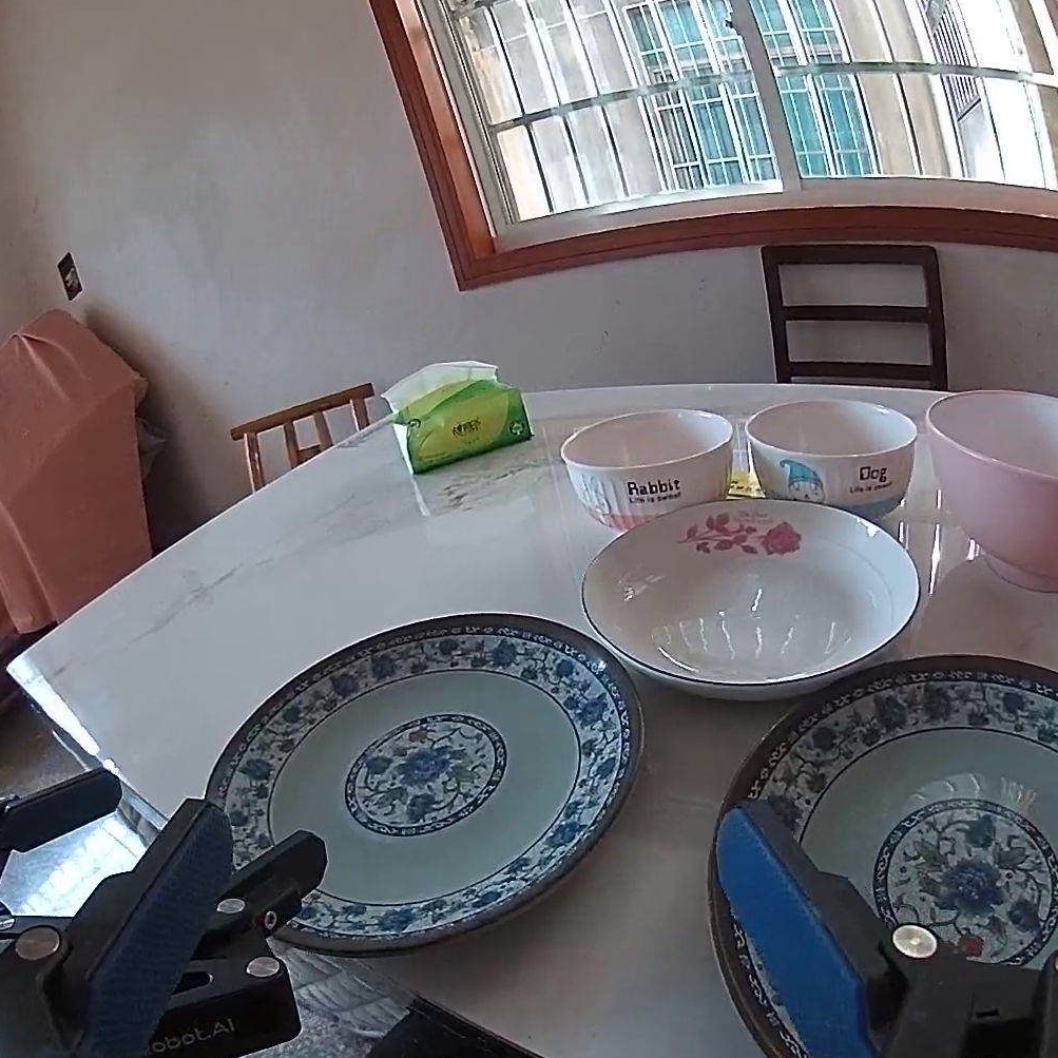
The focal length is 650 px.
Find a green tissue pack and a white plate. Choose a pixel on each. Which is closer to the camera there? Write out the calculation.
Green tissue pack: pixel (456, 411), depth ≈ 62.5 cm
White plate: pixel (731, 597), depth ≈ 32.8 cm
Depths: 32.8 < 62.5
Closer: white plate
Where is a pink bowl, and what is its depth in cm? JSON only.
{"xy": [1001, 478], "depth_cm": 21.4}
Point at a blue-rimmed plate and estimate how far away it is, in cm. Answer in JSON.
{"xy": [456, 758], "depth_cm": 27.6}
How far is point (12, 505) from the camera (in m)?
1.751
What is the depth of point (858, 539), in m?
0.298
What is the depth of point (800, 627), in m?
0.291
